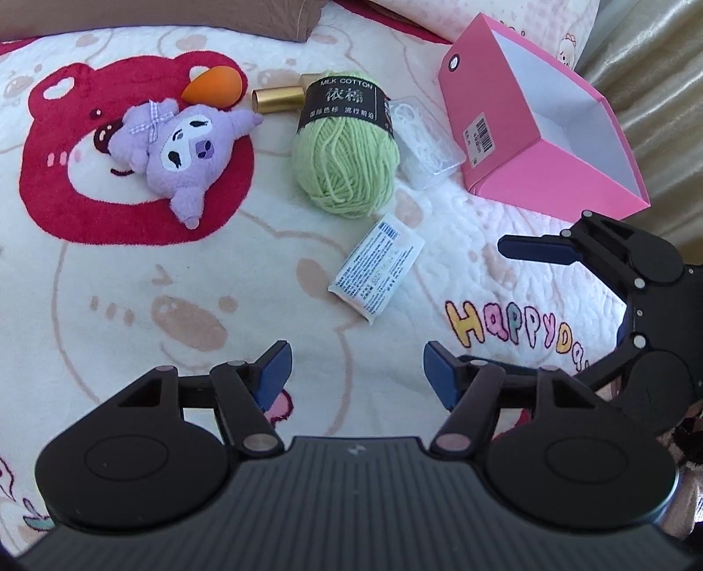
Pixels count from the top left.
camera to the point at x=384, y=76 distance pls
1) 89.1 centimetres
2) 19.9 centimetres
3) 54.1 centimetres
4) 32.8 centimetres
4) 32.8 centimetres
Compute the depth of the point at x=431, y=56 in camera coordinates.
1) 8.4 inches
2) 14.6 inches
2) 14.6 inches
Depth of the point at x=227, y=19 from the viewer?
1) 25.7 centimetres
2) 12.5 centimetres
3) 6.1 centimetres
1) 25.7 centimetres
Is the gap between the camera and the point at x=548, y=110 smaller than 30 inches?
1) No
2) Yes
2) Yes
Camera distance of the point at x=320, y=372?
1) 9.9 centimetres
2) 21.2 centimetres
2) 21.2 centimetres
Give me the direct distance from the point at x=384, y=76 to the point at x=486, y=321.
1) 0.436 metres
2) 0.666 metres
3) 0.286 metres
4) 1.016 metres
3) 0.286 metres
